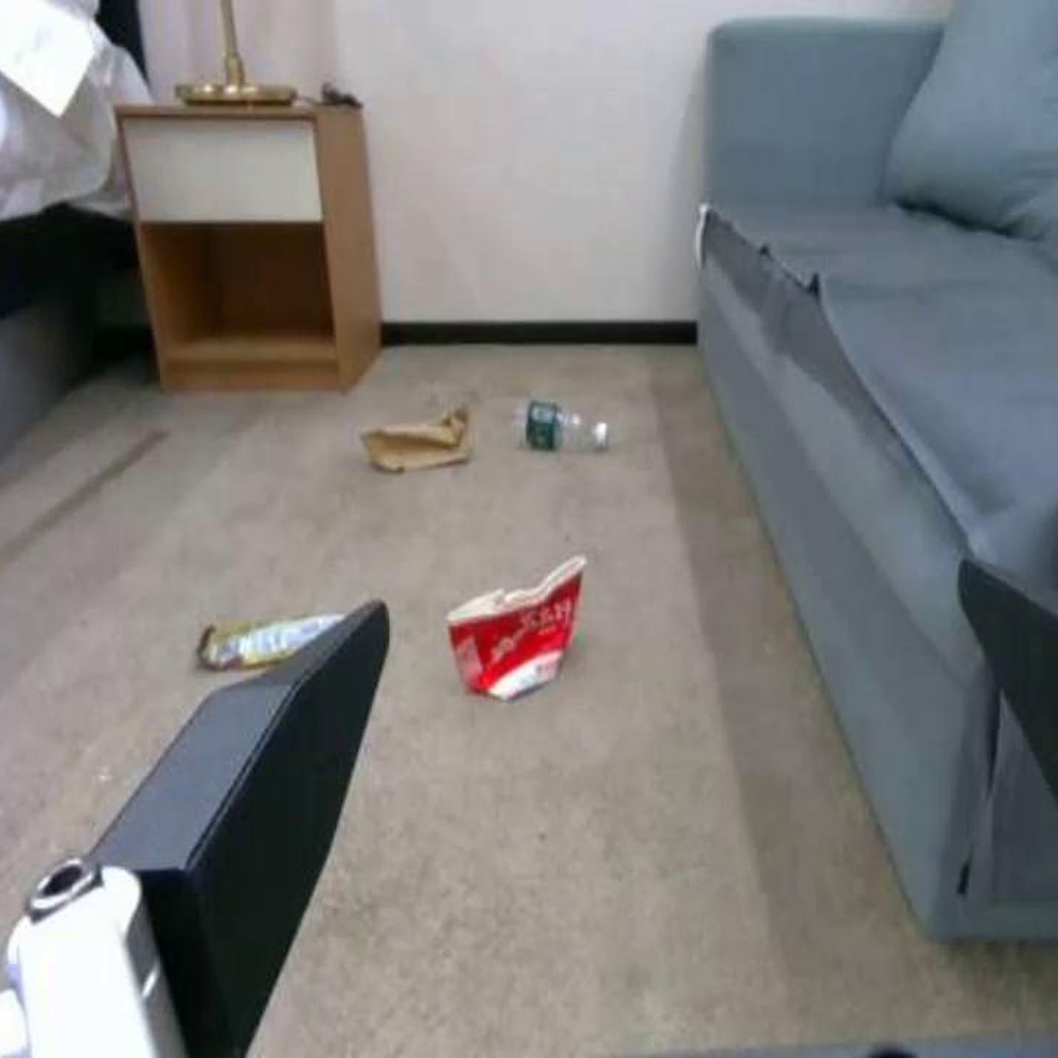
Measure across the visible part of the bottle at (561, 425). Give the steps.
Real span ~ 16.4 cm
Edges: (516, 425), (607, 425)
Span in the image = 607 - 516 = 91 px
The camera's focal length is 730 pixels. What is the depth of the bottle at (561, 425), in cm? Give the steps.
Depth = focal length * real span / span in the image = 730 * 16.4 / 91 = 131.6 cm
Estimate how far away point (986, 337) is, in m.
0.637
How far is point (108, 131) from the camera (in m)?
1.321
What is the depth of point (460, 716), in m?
0.747
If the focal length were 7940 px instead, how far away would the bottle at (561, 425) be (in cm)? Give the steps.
Depth = focal length * real span / span in the image = 7940 * 16.4 / 91 = 1430.9 cm
